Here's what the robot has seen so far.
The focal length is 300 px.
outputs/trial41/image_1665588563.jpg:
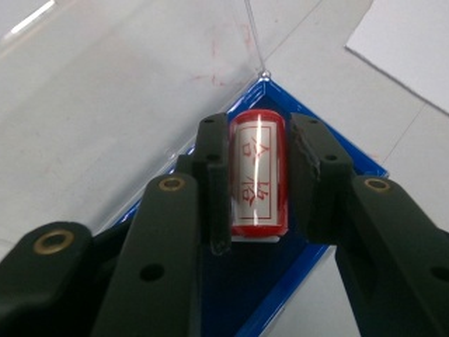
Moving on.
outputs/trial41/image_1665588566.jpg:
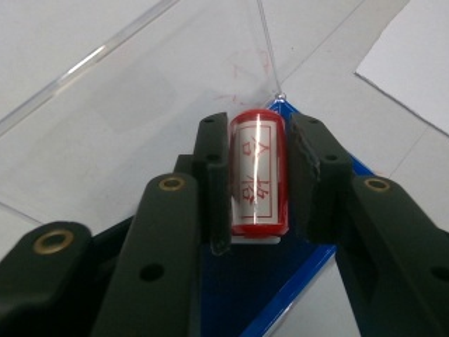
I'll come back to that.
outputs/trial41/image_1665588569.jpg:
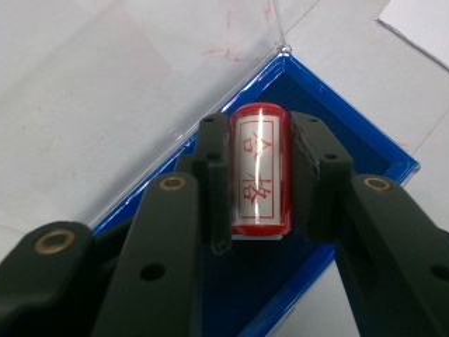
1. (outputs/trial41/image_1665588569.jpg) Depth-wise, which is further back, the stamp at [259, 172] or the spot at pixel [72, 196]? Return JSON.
{"result": "spot at pixel [72, 196]"}
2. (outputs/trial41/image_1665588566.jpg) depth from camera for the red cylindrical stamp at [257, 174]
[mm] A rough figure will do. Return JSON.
{"result_mm": 104}
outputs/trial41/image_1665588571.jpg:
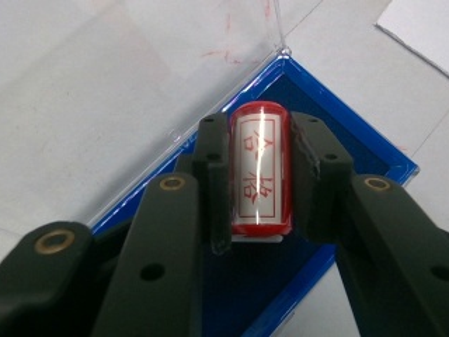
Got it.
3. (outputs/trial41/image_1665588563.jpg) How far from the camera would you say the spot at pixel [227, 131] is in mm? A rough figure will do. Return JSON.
{"result_mm": 105}
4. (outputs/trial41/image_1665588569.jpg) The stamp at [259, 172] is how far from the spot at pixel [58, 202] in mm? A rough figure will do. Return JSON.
{"result_mm": 109}
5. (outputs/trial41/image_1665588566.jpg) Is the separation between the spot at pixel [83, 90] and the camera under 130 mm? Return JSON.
{"result": false}
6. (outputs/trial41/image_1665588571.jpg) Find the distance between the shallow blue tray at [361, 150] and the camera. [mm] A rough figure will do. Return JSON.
{"result_mm": 136}
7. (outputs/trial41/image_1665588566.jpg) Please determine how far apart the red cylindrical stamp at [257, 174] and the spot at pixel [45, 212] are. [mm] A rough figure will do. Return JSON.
{"result_mm": 146}
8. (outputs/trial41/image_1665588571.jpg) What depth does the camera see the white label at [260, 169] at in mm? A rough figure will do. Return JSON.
{"result_mm": 103}
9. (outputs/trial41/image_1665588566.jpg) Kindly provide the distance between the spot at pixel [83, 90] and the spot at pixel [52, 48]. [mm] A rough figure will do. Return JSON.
{"result_mm": 44}
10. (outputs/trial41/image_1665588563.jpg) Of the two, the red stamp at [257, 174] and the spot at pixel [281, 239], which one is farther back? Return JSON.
{"result": "spot at pixel [281, 239]"}
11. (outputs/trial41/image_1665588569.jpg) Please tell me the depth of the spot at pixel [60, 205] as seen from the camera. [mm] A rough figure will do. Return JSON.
{"result_mm": 154}
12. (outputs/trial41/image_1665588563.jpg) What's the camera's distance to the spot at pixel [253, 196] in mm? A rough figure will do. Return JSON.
{"result_mm": 103}
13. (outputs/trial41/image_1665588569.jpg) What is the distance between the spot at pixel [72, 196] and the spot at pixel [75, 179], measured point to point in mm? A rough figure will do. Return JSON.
{"result_mm": 9}
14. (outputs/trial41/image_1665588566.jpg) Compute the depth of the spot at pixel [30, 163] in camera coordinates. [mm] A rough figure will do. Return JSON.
{"result_mm": 195}
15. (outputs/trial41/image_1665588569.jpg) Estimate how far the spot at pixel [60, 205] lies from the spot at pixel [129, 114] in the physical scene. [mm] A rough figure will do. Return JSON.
{"result_mm": 57}
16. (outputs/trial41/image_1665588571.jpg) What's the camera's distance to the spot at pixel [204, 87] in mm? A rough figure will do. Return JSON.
{"result_mm": 161}
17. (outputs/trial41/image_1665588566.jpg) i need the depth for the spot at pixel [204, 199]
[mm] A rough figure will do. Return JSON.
{"result_mm": 87}
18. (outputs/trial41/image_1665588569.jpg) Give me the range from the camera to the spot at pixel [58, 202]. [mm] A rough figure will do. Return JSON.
{"result_mm": 154}
